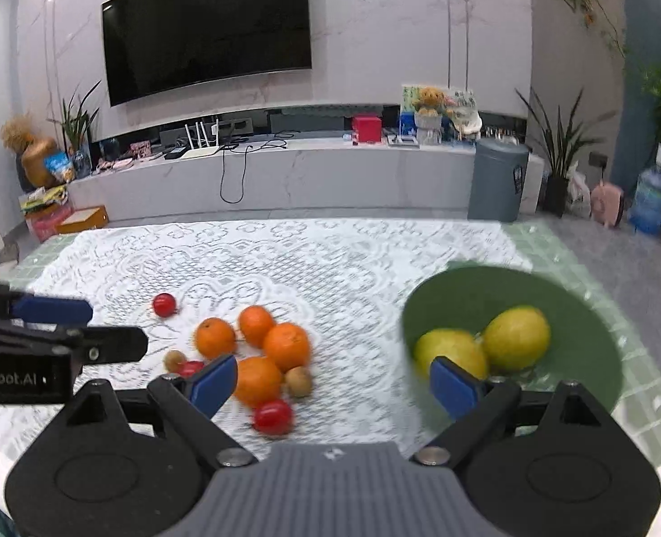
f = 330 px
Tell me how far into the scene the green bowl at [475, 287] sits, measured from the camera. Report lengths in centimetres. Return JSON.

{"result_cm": 31.2}

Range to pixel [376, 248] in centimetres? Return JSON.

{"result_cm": 51.1}

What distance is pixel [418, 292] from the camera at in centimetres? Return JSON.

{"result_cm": 28.5}

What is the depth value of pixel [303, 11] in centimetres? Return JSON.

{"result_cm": 129.0}

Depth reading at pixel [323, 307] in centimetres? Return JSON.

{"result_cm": 39.7}

